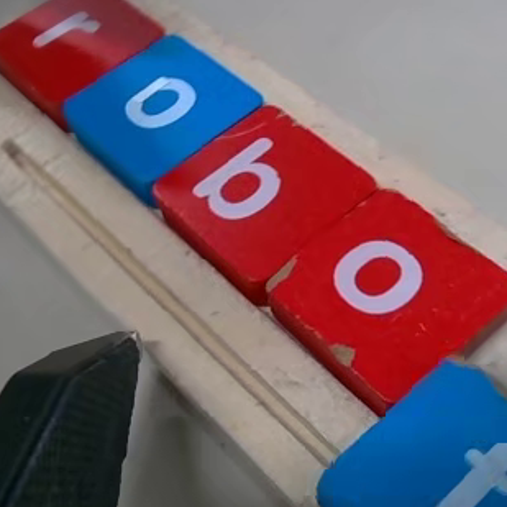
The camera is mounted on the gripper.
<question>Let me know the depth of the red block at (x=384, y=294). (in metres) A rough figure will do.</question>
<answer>approx. 0.11 metres</answer>
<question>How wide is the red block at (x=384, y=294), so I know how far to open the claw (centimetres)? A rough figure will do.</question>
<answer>approx. 3 centimetres</answer>
